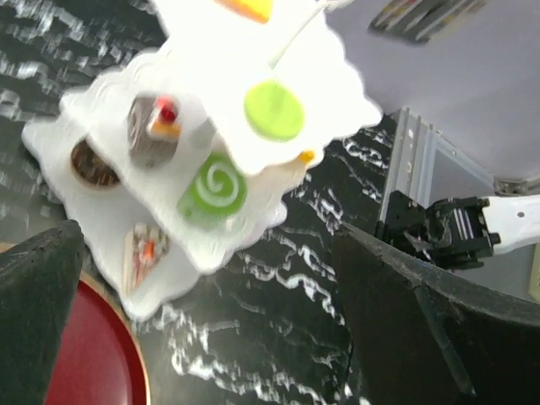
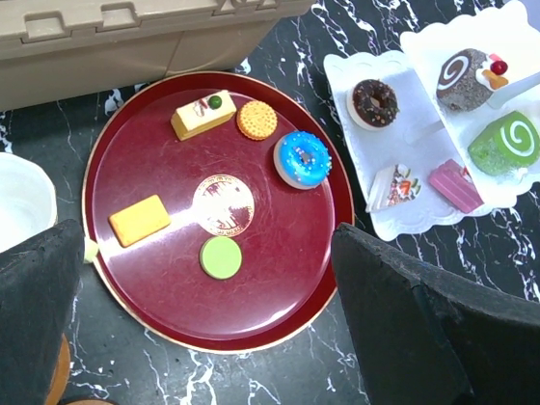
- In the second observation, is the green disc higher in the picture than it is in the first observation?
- No.
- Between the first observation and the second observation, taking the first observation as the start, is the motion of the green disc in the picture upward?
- No.
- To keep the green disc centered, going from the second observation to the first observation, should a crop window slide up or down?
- Up.
